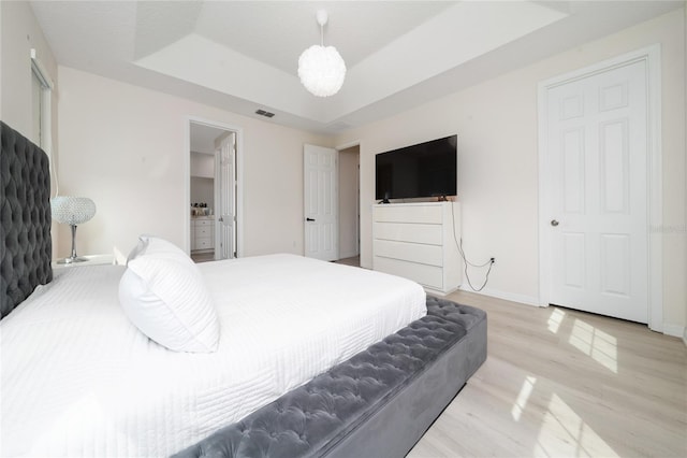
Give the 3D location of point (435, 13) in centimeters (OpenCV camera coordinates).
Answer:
(95, -222, 275)

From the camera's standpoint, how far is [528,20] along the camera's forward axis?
7.60ft

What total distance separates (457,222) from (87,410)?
3.50m

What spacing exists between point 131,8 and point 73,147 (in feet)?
5.51

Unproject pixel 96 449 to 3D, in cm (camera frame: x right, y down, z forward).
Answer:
(-54, 48, 58)

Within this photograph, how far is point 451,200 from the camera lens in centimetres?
355

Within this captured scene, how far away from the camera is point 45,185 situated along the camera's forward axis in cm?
158

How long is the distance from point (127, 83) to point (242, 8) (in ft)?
5.65

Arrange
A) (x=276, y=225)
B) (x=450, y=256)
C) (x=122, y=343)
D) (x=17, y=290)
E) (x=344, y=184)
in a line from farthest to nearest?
(x=344, y=184)
(x=276, y=225)
(x=450, y=256)
(x=17, y=290)
(x=122, y=343)

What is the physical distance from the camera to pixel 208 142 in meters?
5.93

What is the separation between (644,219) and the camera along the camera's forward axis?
2.26 meters

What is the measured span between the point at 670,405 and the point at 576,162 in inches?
81.4

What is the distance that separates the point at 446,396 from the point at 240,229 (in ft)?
11.6

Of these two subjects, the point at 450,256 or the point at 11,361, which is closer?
the point at 11,361

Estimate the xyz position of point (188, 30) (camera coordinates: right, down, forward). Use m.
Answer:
(-1.65, -2.11, 2.84)

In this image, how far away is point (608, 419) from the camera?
1282 mm

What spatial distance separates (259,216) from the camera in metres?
4.32

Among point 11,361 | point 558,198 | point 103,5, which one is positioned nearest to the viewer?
point 11,361

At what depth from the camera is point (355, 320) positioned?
4.04ft

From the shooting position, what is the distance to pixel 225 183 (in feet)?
14.5

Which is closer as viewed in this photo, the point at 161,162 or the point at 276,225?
the point at 161,162

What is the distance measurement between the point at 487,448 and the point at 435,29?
3.52 meters

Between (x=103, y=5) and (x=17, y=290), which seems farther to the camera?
(x=103, y=5)
